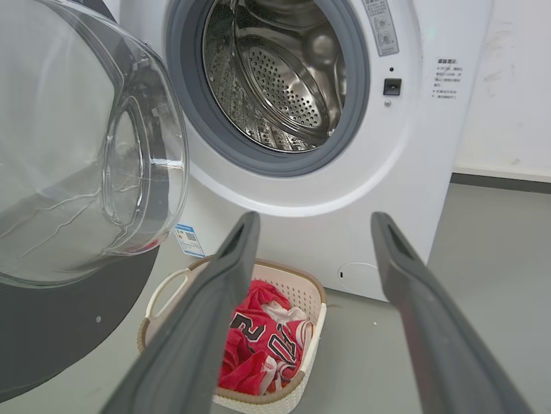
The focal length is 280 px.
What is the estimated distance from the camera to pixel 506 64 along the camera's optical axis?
2.317 ft

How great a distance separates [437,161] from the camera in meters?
0.376

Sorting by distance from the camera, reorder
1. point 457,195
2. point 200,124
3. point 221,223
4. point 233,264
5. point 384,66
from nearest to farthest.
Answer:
point 233,264, point 384,66, point 200,124, point 221,223, point 457,195

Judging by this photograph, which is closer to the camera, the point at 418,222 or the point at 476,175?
the point at 418,222

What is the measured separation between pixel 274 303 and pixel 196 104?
16.60 inches

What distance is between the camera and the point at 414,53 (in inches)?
12.88

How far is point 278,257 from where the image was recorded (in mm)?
653

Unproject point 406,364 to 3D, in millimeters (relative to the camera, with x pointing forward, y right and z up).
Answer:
(520, 251, -305)

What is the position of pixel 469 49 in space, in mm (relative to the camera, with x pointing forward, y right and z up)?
(289, 217, 177)

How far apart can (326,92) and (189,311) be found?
79.9cm

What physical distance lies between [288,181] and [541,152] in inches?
33.88

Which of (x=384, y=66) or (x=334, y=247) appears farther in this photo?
(x=334, y=247)

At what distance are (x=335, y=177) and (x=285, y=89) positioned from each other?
0.446 meters

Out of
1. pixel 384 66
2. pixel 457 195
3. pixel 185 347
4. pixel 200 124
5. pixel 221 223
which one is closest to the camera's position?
pixel 185 347

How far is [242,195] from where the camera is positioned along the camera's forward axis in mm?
602

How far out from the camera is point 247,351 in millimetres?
505

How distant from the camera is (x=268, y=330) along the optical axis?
1.720ft

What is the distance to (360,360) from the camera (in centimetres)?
54.5

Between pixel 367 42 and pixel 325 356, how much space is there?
556 millimetres

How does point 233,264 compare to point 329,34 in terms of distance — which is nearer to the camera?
point 233,264

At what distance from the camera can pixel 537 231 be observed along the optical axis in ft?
2.387

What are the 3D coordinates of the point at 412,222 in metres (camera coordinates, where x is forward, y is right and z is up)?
(0.451, 0.229, -0.027)

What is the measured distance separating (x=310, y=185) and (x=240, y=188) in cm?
15.5
